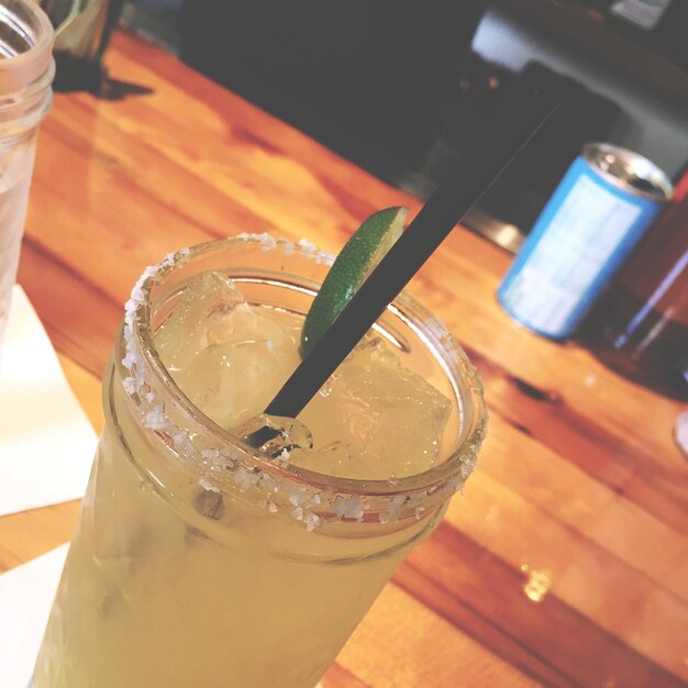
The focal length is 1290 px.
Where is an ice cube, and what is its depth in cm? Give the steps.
Location: (375, 419)
Endpoints: (291, 456), (436, 390)
Apparent size = sqrt((436 - 291)^2 + (456 - 390)^2) = 159 px
True size: about 3.3 cm
Distance from the camera = focal length * true size / apparent size = 1290 * 3.3 / 159 = 26.8 cm
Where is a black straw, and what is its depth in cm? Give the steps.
Location: (410, 252)
Endpoints: (274, 414), (544, 96)
Apparent size = sqrt((544 - 274)^2 + (414 - 96)^2) = 417 px
True size: about 7.4 cm
Distance from the camera = focal length * true size / apparent size = 1290 * 7.4 / 417 = 22.9 cm
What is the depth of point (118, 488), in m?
0.256
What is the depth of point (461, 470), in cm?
24.5
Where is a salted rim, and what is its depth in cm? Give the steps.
Location: (256, 461)
Endpoints: (124, 339), (467, 477)
Apparent size = sqrt((467 - 124)^2 + (477 - 339)^2) = 370 px
True size: about 6.8 cm
Distance from the camera = focal length * true size / apparent size = 1290 * 6.8 / 370 = 23.7 cm
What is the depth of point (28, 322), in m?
0.376
